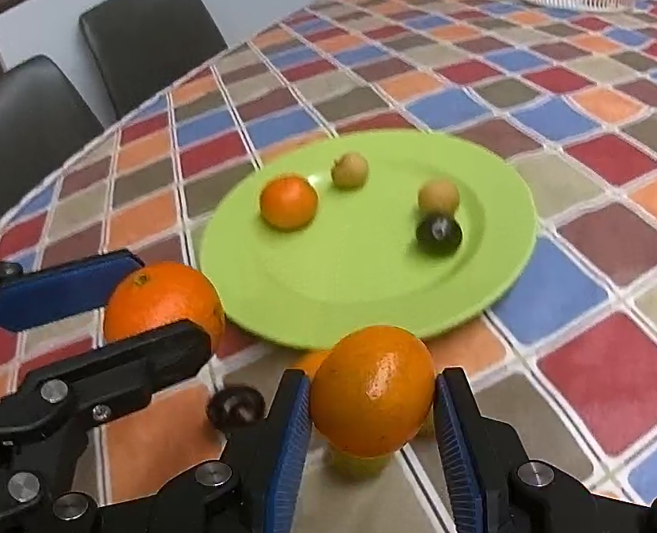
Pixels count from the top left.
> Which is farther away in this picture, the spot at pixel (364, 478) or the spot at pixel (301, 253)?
the spot at pixel (301, 253)
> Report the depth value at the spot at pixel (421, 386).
0.117 meters
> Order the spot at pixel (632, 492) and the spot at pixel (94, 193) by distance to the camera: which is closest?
the spot at pixel (632, 492)
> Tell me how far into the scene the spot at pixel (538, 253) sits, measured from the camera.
0.286 meters
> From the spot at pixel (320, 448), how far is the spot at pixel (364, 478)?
0.027 meters
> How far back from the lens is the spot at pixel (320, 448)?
0.222 meters
